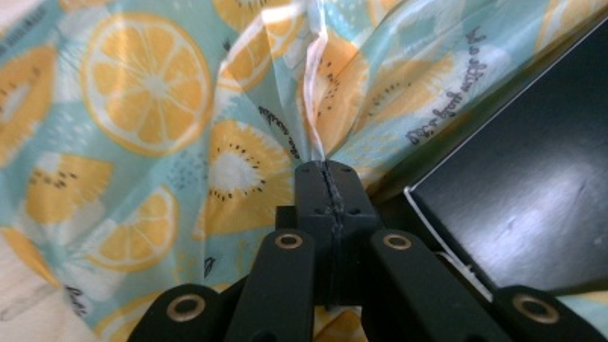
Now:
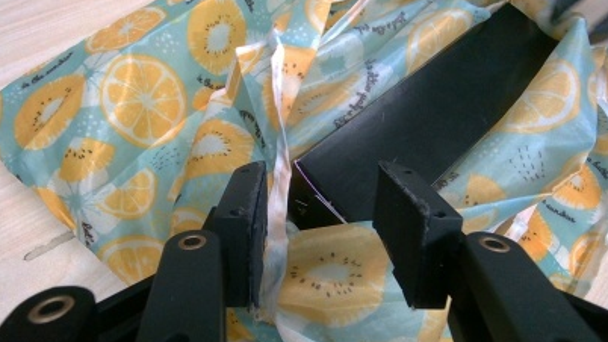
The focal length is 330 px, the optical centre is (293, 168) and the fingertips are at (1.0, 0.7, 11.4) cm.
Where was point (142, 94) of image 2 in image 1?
[148, 76]
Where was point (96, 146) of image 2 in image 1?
[81, 165]
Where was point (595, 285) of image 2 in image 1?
out of view
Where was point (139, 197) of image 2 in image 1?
[154, 232]
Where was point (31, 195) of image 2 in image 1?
out of view
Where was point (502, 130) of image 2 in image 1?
out of view
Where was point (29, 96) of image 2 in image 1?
out of view
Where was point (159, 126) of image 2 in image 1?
[177, 121]
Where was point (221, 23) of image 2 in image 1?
out of view
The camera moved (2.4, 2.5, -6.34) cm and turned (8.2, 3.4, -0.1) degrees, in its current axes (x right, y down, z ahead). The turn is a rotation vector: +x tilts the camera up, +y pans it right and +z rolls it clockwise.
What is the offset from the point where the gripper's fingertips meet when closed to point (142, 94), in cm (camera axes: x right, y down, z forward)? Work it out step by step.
In image 1: (148, 76)
Lens distortion: small
Without the rotation = (148, 76) rotated by (-8.2, -3.4, 0.1) degrees = (129, 123)
Disparity in y = 123 - 94 = 29 px
Pixels from centre = 123 - 168 = -45 px
Depth = (focal length * move down - pixels from centre * move ahead) / disparity = (330 * 2.5 - (-45) * (-6.34)) / 29 = (825 - 285.3) / 29 = 539.7 / 29 = 18.6 cm
Right of the camera = (x - centre x) * depth / focal length = (142 - 293) * 18.6 / 330 = -8.5 cm
Down from the camera = (y - centre y) * depth / focal length = (94 - 168) * 18.6 / 330 = -4.2 cm
Offset = (right, down, depth) - fingertips = (-8.5, -4.2, 18.6) - (1.0, 0.7, 11.4) = (-9.5, -4.9, 7.2) cm
Between the fingers? no
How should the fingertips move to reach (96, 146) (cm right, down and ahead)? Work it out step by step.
In image 1: (81, 165)
Lens distortion: small
Without the rotation = (81, 165) rotated by (-8.2, -3.4, 0.1) degrees = (50, 213)
Disparity in y = 213 - 146 = 67 px
Pixels from centre = 213 - 168 = 45 px
Depth = (focal length * move down - pixels from centre * move ahead) / disparity = (330 * 2.5 - 45 * (-6.34)) / 67 = (825 - (-285.3)) / 67 = 1110.3 / 67 = 16.6 cm
Right of the camera: about -10.1 cm
Down from the camera: about -1.1 cm
Offset = (right, down, depth) - fingertips = (-10.1, -1.1, 16.6) - (1.0, 0.7, 11.4) = (-11.1, -1.8, 5.2) cm
Between the fingers? no
